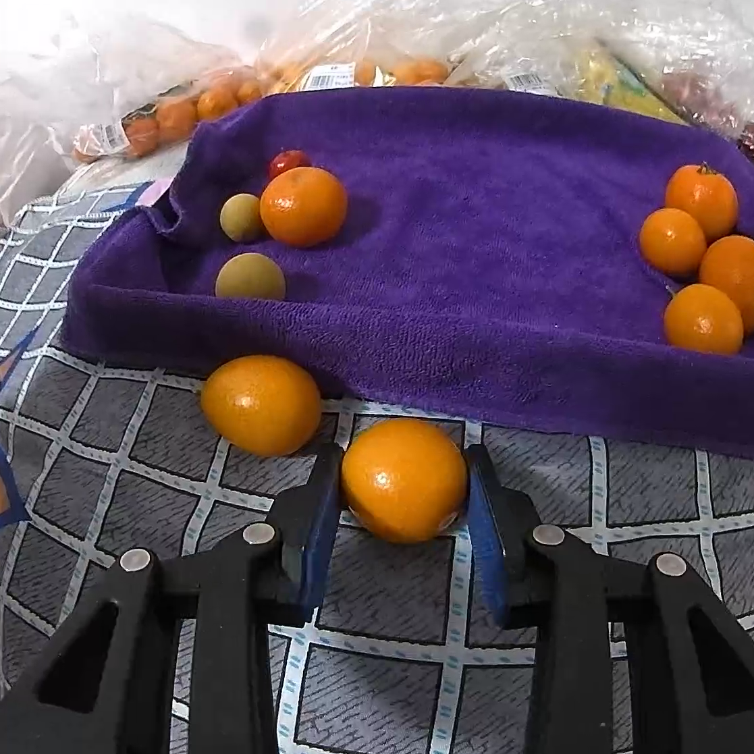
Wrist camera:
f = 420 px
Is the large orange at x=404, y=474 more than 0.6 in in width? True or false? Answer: True.
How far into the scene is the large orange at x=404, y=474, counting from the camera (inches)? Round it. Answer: 4 in.
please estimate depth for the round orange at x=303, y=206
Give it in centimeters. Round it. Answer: 17 cm.
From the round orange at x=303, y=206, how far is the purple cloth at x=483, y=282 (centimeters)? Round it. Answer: 8 cm.
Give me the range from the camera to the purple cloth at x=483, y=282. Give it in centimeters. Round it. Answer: 17 cm.
